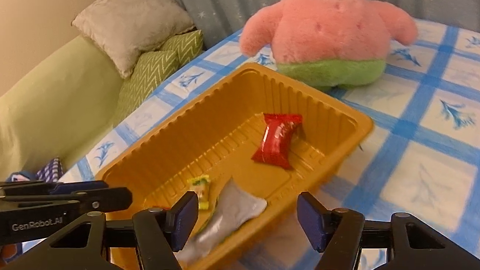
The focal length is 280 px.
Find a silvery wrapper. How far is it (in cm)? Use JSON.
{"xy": [237, 207], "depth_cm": 28.2}
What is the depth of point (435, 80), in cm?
33.3
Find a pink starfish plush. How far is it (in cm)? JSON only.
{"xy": [329, 36], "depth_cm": 29.9}
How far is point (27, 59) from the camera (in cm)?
106.6
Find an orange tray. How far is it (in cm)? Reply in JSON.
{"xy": [212, 136], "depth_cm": 37.9}
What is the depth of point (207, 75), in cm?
54.6
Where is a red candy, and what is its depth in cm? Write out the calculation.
Pixel: (274, 148)
Endpoints: (271, 164), (282, 114)
Span in pixels = √((282 − 271)² + (164 − 114)²) = 51 px
True span ≈ 6.1 cm
Depth = focal length × true span ÷ span in pixels = 280 × 6.1 ÷ 51 = 33.5 cm
